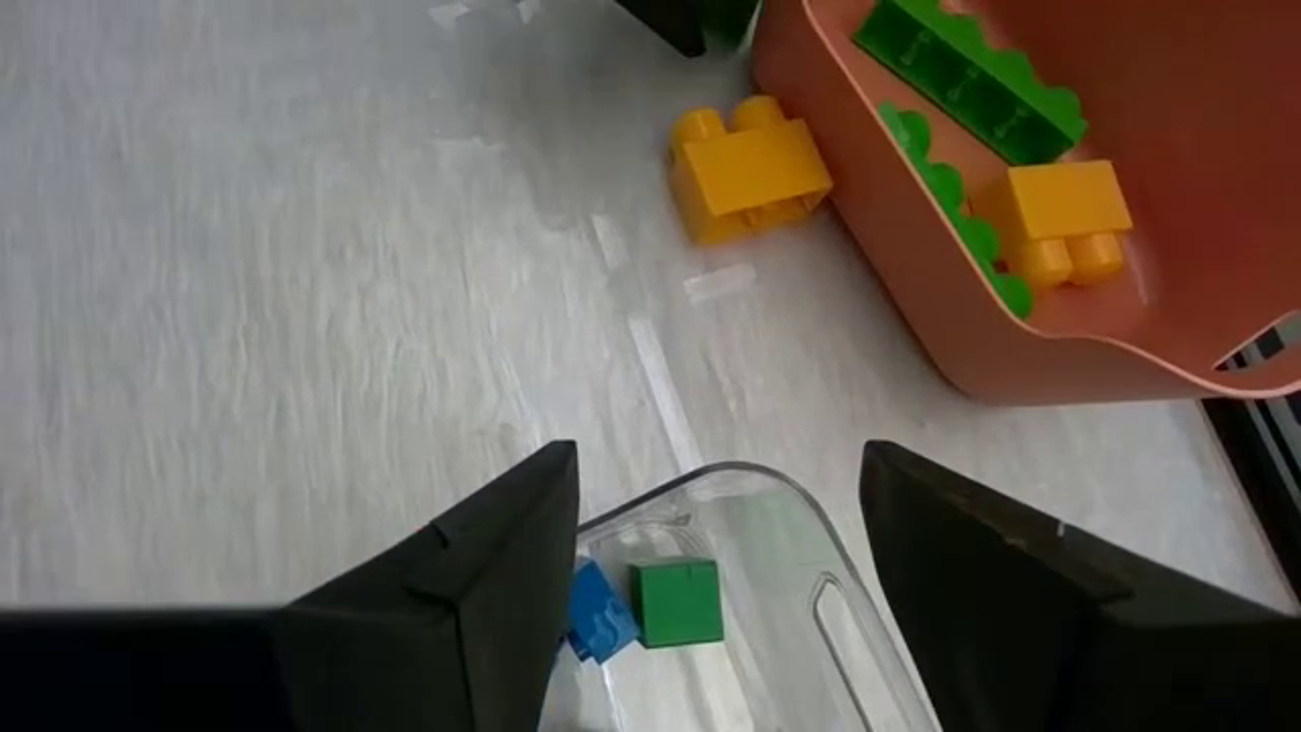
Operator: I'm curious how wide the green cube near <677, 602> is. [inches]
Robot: 1.3 inches
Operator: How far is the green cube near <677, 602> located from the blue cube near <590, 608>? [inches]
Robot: 1.3 inches
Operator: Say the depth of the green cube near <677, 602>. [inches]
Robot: 10.0 inches
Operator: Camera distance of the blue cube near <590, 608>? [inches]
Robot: 9.7 inches
